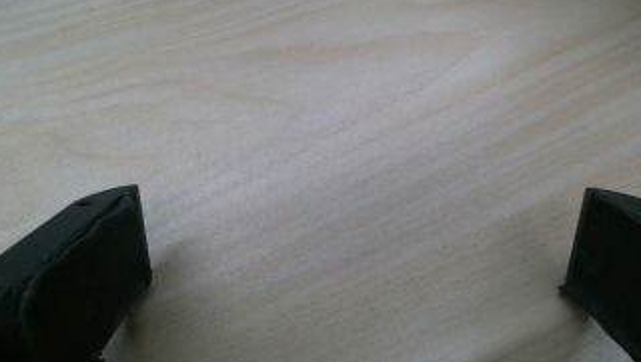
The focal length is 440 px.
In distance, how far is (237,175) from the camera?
0.356 ft

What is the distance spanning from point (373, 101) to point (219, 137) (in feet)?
0.14

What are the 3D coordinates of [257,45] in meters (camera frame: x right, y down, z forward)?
(-0.018, -0.040, 0.127)

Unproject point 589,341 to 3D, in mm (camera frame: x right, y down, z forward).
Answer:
(57, 34, 91)

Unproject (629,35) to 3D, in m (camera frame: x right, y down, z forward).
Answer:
(0.091, -0.043, 0.127)

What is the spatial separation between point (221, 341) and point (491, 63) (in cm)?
10.2

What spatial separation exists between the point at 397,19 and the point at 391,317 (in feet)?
0.28

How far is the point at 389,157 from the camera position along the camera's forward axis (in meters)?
0.11

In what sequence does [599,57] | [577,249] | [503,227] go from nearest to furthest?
[577,249]
[503,227]
[599,57]

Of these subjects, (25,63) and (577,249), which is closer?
(577,249)

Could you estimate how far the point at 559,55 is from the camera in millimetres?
124

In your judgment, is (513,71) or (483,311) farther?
(513,71)

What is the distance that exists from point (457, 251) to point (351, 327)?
30mm

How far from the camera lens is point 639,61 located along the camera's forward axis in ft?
0.40

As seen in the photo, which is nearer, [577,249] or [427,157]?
[577,249]

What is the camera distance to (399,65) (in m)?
0.12

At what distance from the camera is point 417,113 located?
116 mm

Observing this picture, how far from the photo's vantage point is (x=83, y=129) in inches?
4.52

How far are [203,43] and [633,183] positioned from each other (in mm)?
121

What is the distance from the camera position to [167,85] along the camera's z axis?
12.1cm

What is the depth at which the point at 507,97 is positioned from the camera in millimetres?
118

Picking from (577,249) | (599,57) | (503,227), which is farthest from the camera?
(599,57)

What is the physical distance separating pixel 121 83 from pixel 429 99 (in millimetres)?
86
